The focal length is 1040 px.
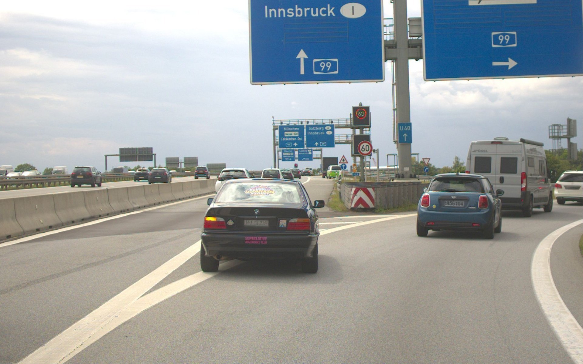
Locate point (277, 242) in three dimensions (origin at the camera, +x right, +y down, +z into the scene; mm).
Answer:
(-165, 843, 13839)

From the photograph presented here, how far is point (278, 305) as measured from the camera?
451 inches

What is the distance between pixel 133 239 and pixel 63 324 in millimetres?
11365

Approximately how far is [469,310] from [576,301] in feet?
5.45

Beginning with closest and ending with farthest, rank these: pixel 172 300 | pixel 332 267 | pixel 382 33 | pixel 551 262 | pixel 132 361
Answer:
pixel 132 361 < pixel 172 300 < pixel 332 267 < pixel 551 262 < pixel 382 33

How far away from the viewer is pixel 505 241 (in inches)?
894

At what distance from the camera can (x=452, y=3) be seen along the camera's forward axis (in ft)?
146

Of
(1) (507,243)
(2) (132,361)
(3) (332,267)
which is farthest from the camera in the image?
(1) (507,243)

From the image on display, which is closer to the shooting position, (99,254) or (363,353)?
(363,353)

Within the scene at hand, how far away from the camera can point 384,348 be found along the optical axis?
882 centimetres

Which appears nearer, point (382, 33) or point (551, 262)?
point (551, 262)

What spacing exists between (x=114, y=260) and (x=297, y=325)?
24.8 feet

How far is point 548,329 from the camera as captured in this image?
994cm

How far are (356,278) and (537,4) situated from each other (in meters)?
32.6

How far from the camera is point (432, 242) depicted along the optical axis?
2159cm

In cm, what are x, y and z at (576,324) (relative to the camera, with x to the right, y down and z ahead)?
(283, 143, 1029)

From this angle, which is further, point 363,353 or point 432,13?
point 432,13

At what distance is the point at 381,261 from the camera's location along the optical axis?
1713cm

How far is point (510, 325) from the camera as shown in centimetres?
1019

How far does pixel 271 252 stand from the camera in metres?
13.9

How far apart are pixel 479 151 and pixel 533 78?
1194cm

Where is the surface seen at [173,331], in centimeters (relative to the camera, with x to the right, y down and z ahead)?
(-107, 141, 963)

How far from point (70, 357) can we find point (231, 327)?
1.94m
